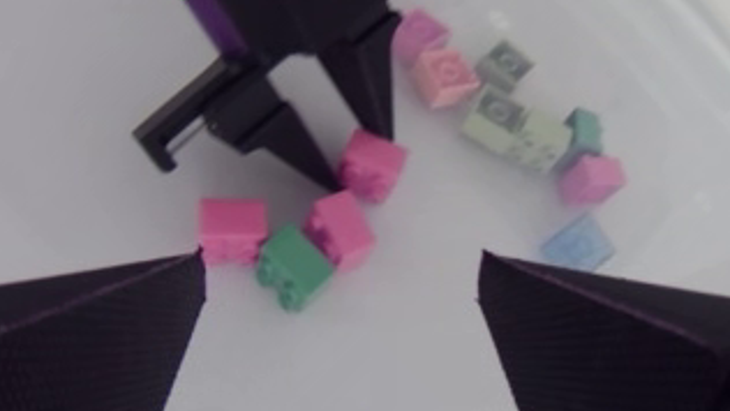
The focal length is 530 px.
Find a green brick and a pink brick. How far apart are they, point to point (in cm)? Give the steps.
Green brick: at (294, 271), depth ≈ 22.8 cm
Pink brick: at (336, 227), depth ≈ 24.5 cm
Gap in the image plane ≈ 2.5 cm
Depth gap = 24.5 - 22.8 = 1.7 cm
Straight-line distance = sqrt(gap in the image plane^2 + depth gap^2) = sqrt(2.5^2 + 1.7^2) = 3.0 cm
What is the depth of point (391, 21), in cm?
25.2
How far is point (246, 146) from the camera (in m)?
0.226
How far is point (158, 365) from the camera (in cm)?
8.6
